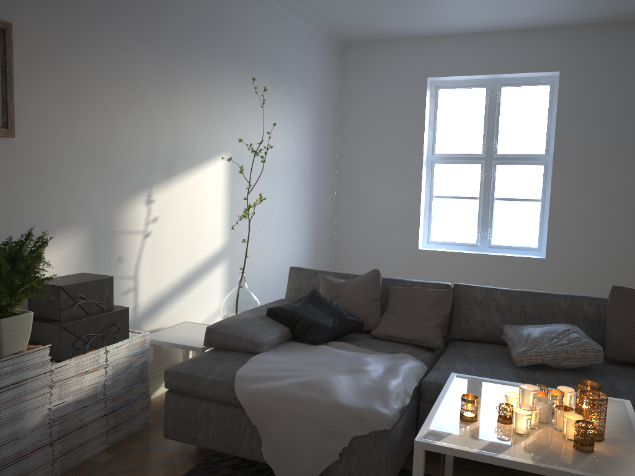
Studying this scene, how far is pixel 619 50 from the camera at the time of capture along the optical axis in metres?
4.79

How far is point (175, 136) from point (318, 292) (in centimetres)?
128

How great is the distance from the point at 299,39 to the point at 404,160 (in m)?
1.60

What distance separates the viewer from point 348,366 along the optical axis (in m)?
2.56

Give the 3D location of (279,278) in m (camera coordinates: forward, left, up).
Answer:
(4.81, 0.33, -0.28)

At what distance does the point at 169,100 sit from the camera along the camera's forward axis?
327cm

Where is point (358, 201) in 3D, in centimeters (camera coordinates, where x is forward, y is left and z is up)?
(583, -43, 48)

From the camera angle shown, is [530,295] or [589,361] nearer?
[589,361]

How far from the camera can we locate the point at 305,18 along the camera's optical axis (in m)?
4.79

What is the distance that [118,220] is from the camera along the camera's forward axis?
295 centimetres

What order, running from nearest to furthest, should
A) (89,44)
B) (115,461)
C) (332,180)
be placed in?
(115,461), (89,44), (332,180)

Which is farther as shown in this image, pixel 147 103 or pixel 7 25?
pixel 147 103

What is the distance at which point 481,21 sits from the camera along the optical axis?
4.85m

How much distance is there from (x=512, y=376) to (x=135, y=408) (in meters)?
1.86

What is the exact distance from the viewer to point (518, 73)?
5.12 metres

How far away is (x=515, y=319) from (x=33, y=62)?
274 cm

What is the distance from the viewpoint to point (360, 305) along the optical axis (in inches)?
129

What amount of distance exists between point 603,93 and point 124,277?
431cm

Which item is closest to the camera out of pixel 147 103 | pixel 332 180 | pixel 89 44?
pixel 89 44

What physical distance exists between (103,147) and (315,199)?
283 cm

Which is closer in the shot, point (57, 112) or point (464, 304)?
point (57, 112)

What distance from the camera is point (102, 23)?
2.76 m

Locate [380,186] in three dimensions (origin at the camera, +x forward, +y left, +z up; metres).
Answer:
(5.72, -0.65, 0.63)
